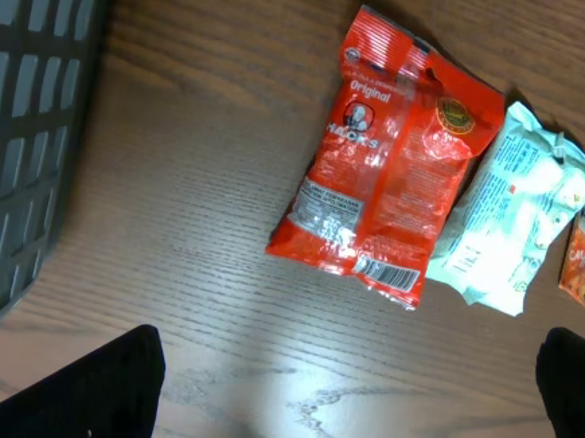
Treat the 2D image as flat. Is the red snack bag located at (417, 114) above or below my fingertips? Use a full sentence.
The red snack bag located at (417, 114) appears above the fingertips in the 2D image.
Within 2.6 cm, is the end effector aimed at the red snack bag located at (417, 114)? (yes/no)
No
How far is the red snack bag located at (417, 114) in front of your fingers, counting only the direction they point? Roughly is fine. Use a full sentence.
In the pointing direction, the distance still to close between the jaws and the red snack bag located at (417, 114) is 18 cm.
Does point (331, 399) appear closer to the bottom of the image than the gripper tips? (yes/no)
Yes.
